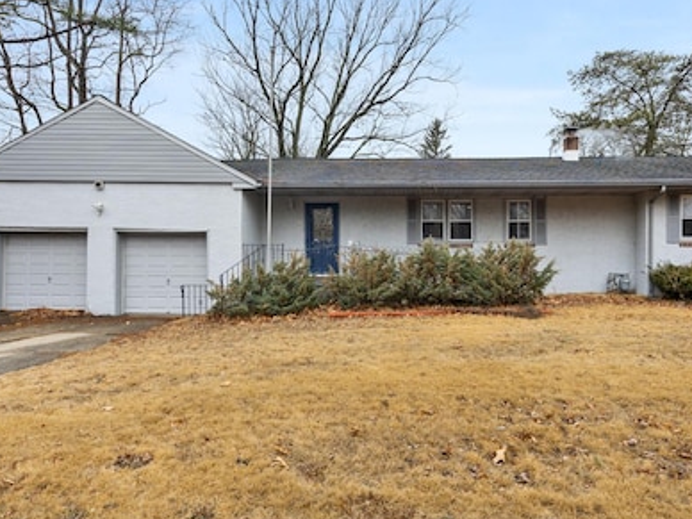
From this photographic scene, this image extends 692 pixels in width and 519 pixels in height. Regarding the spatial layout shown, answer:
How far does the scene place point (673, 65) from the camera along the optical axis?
22170mm

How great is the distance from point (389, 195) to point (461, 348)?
723 cm

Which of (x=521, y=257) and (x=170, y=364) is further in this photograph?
(x=521, y=257)

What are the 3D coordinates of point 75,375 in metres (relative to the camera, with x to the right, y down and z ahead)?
(-3.00, 1.32, 6.05)

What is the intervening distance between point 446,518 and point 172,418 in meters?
2.58

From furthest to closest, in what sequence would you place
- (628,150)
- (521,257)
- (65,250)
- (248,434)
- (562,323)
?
1. (628,150)
2. (65,250)
3. (521,257)
4. (562,323)
5. (248,434)

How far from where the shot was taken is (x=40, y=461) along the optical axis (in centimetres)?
358

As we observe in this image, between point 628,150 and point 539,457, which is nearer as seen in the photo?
point 539,457

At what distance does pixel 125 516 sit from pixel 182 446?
85 cm

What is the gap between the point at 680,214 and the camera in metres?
11.6

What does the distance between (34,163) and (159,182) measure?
9.79ft

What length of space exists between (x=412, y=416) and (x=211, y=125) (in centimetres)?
2389

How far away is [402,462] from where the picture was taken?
3292 mm

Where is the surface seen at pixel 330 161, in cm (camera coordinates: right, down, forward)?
(-37, -306, 1583)

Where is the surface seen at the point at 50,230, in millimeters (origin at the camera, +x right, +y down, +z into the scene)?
(-6946, -674, 12924)

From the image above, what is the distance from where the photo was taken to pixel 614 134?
2416 centimetres

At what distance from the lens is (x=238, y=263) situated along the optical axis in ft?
40.4

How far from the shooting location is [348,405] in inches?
172

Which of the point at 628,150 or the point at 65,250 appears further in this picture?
the point at 628,150

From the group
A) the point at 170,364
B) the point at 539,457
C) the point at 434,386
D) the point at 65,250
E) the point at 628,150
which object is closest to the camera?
the point at 539,457

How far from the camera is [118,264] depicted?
12715 mm

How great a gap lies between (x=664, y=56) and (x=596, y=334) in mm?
21810

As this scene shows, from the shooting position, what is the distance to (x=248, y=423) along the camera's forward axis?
13.4 ft
